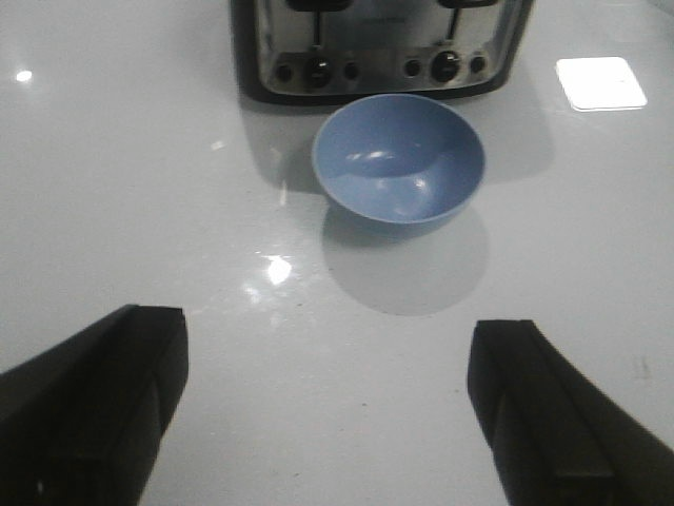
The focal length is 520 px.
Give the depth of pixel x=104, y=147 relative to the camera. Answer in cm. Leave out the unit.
47.0

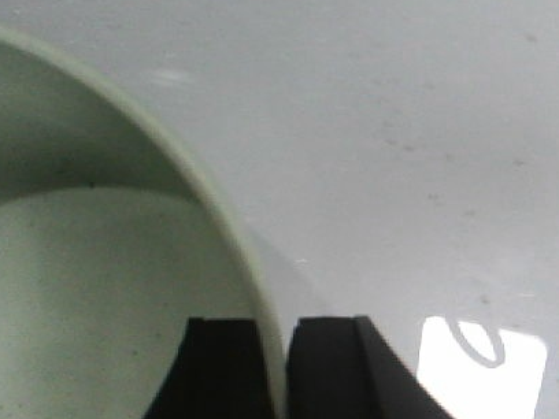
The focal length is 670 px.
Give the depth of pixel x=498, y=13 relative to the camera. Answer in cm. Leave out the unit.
16.9

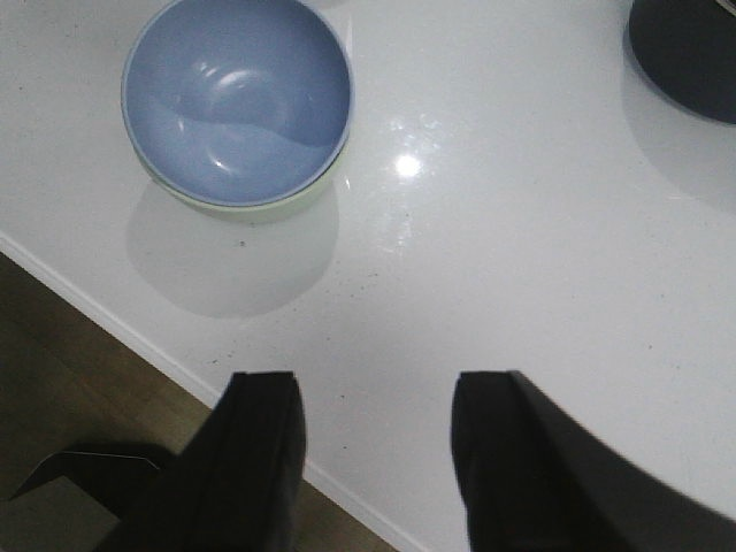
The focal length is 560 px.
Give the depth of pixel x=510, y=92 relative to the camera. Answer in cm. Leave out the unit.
43.9

